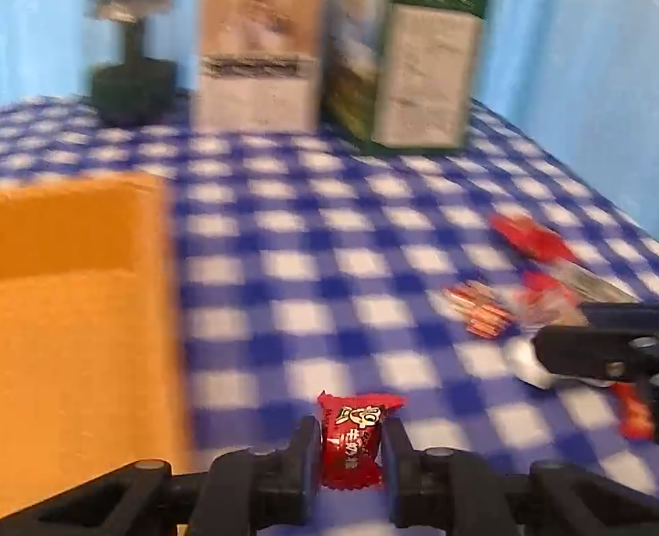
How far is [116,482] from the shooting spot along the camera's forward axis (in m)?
0.084

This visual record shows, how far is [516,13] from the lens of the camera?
0.757m

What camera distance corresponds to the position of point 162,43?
22.64 inches

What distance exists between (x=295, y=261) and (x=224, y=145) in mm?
216

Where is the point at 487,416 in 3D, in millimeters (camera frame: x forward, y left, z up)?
(288, -94, -88)

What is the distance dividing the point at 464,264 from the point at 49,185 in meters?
0.326

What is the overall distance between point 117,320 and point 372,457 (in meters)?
0.237

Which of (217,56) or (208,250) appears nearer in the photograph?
(208,250)

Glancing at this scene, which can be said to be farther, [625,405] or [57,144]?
[57,144]

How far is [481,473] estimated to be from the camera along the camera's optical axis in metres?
0.088

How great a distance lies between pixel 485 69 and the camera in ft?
2.628

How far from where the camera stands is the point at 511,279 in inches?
15.71

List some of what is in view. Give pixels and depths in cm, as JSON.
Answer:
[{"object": "orange tray", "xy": [16, 336], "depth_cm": 29.6}, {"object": "red wrapped candy", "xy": [356, 443], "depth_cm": 13.9}, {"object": "checkered worktop", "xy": [367, 309], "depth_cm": 35.4}]

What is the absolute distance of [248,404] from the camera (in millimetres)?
280

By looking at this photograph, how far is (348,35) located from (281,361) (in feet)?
1.264

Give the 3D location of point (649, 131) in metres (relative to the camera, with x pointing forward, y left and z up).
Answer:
(0.818, -0.605, 0.273)

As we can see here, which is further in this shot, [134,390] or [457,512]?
[134,390]

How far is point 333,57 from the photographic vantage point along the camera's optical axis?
584 millimetres
